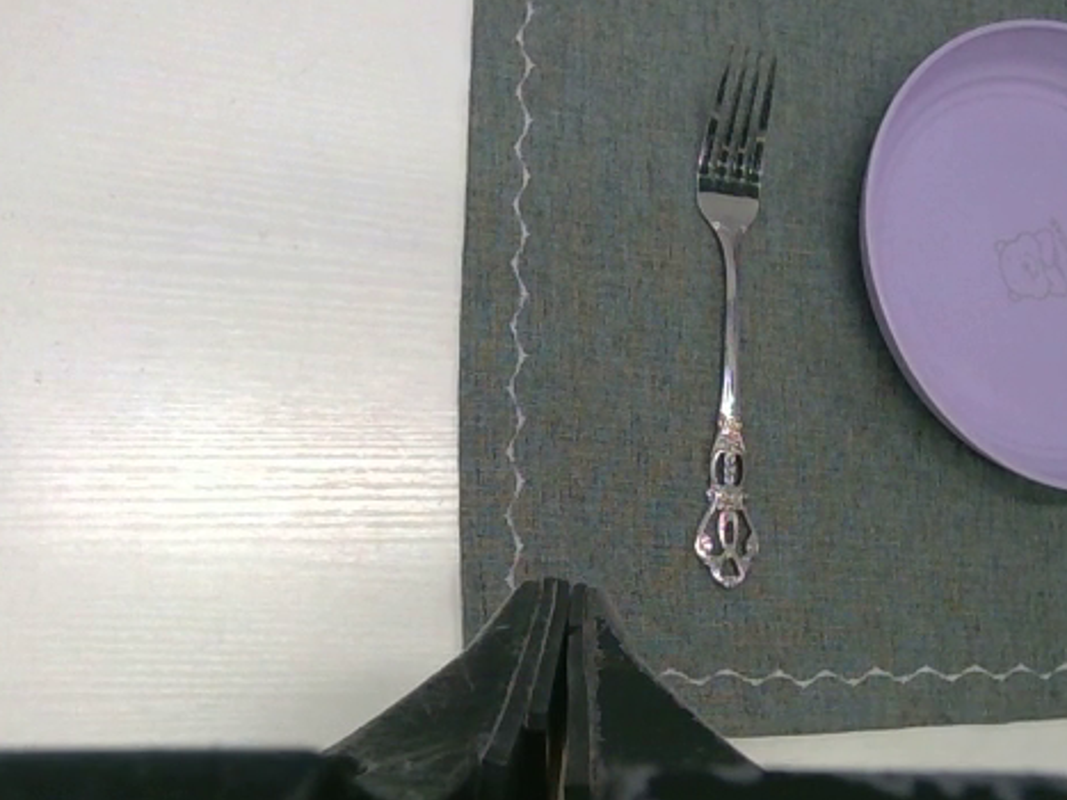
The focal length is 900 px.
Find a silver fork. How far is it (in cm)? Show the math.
Position in the image: (727, 545)
Edge pixels: (719, 581), (738, 60)
Size in the image = sqrt((738 - 719)**2 + (581 - 60)**2) = 521 px
Physical size ~ 20.9 cm
Distance = focal length * physical size / size in the image = 900 * 20.9 / 521 = 36.1 cm
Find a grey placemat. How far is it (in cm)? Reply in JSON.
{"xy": [924, 590], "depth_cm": 35.5}
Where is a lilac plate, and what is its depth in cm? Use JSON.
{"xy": [1061, 250], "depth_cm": 38.8}
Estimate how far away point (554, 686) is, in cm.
10.0
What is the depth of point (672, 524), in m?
0.330
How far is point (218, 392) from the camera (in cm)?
29.4
